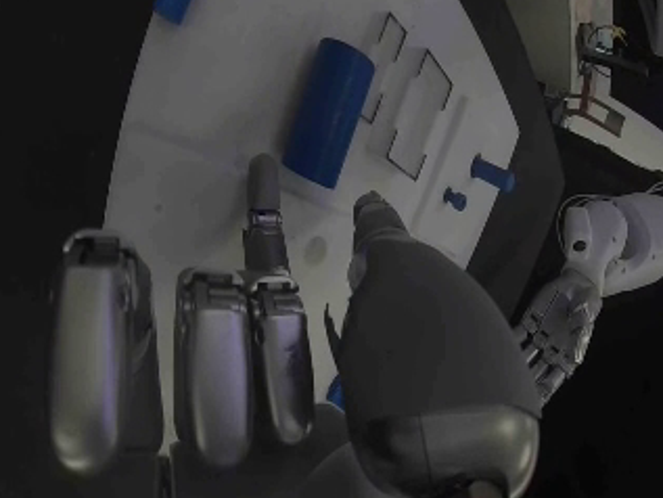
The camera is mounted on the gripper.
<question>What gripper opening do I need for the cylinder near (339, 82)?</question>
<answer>Probably around 3.0 cm.</answer>
